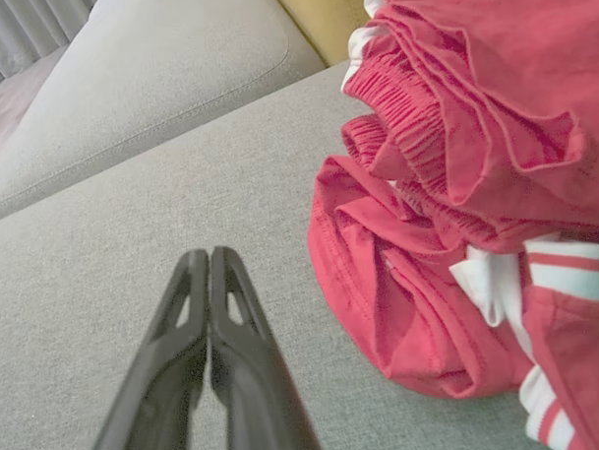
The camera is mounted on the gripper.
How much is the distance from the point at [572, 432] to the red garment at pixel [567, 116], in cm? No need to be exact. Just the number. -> 9
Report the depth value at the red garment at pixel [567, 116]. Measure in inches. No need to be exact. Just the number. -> 6
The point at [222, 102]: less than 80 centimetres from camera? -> Yes
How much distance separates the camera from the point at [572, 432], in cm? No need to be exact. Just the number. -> 15
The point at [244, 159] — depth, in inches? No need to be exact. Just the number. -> 14
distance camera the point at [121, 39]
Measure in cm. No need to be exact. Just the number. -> 90
